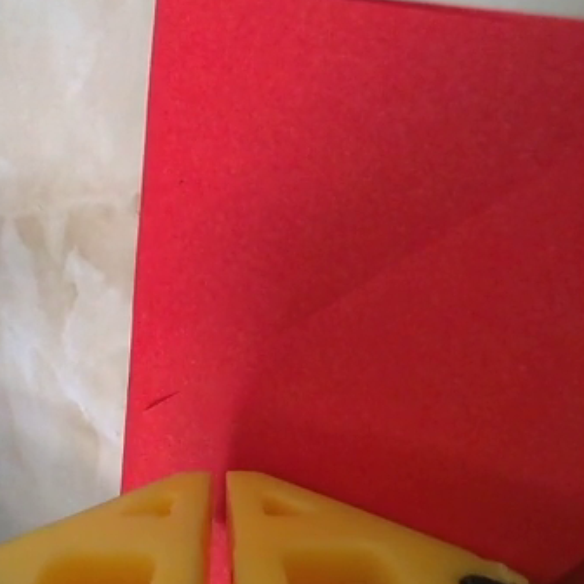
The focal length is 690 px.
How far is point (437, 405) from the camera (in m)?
0.070
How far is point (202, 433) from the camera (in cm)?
9.5
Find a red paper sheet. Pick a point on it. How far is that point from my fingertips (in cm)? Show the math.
Where the fingertips would meet: at (222, 503), depth ≈ 9.3 cm
Red paper sheet: at (454, 265), depth ≈ 6.6 cm
Forward = object depth − fingertip depth = 6.6 − 9.3 = -2.7 cm
Right of the fingertips ≈ 2.2 cm
Down from the fingertips ≈ -3.3 cm
Distance = √(forward² + right² + down²) = √((-2.7)² + 2.2² + (-3.3)²) = 4.8 cm
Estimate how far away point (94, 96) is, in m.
0.103
